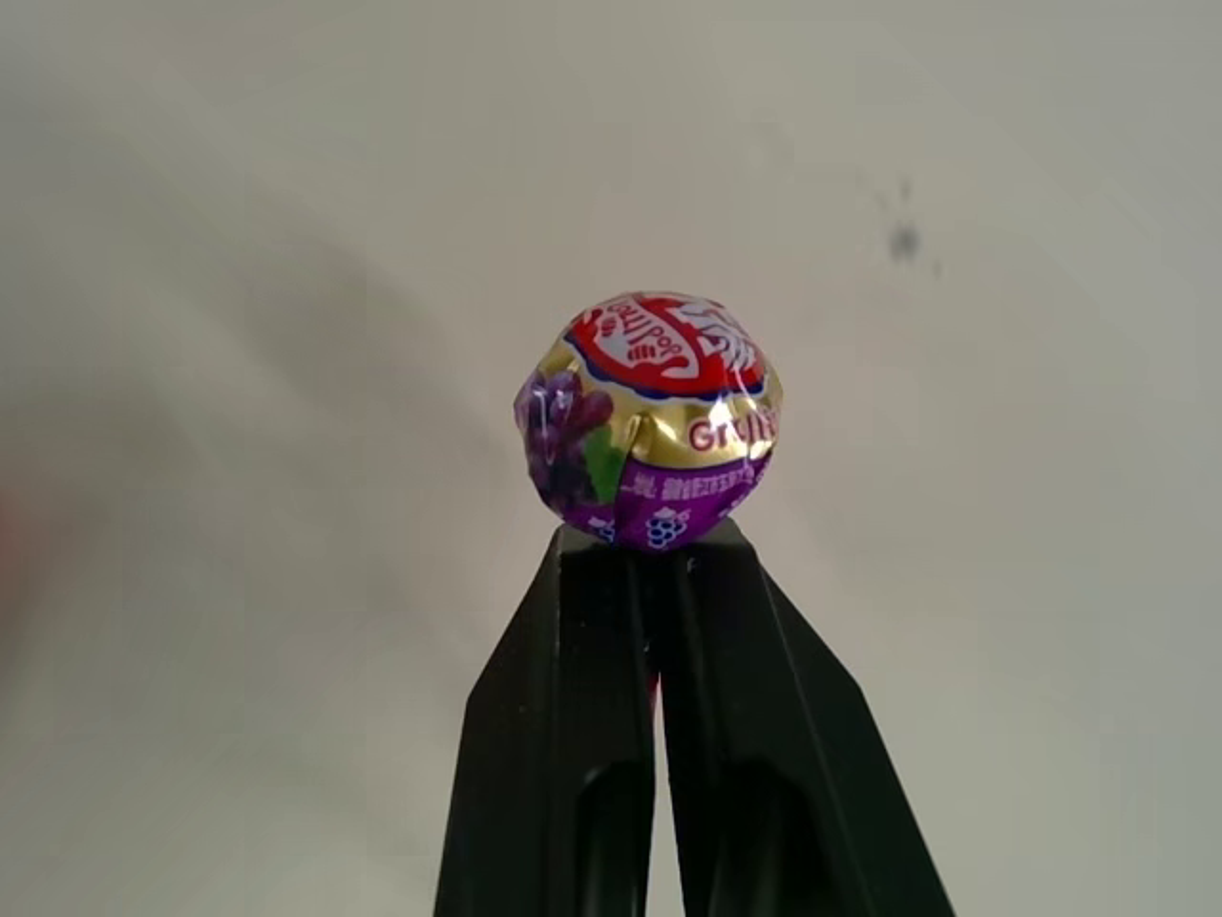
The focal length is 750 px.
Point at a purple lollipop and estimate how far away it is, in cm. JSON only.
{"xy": [653, 421], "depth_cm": 7.2}
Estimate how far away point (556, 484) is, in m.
0.078
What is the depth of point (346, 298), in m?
0.145
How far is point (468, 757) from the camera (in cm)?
6.3
